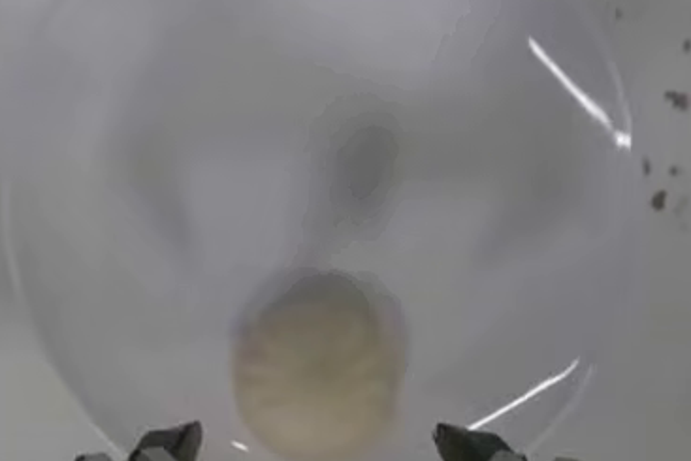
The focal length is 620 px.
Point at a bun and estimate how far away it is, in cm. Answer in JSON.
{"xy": [319, 365], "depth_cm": 31.8}
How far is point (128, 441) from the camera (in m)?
0.307
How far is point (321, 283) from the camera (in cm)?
31.6
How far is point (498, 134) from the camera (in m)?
0.316
